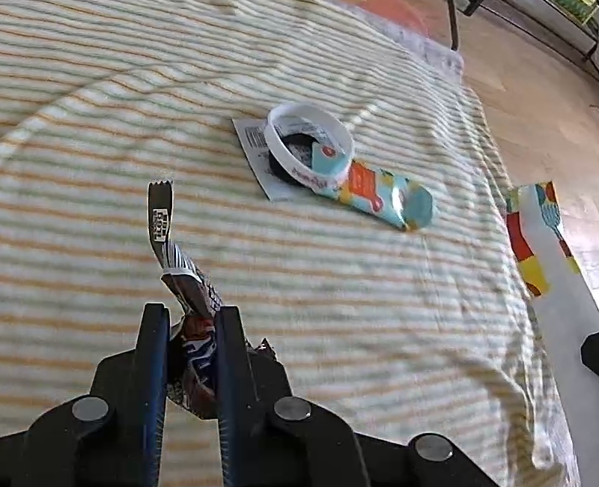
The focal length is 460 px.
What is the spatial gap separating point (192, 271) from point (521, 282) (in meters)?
0.357

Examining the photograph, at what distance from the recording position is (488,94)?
50.81 inches

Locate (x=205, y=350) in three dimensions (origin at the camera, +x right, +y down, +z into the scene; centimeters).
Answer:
(-2.4, 2.8, 11.7)

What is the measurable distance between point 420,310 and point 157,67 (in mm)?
232

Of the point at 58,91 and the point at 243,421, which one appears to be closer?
the point at 243,421

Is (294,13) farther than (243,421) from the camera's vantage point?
Yes

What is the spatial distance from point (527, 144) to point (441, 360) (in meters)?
1.213

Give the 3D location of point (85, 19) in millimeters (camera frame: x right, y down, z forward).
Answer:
(-137, -150, 257)

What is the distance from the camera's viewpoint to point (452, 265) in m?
0.337

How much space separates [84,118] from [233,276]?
0.121m

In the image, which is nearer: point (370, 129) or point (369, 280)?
point (369, 280)

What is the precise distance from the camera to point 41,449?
0.062 metres

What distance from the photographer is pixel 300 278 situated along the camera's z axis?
0.850 feet

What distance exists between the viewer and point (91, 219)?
0.210 m

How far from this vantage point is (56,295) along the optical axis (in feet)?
0.612

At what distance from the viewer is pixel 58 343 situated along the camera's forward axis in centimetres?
17.9

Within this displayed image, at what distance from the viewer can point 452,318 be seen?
0.314 meters
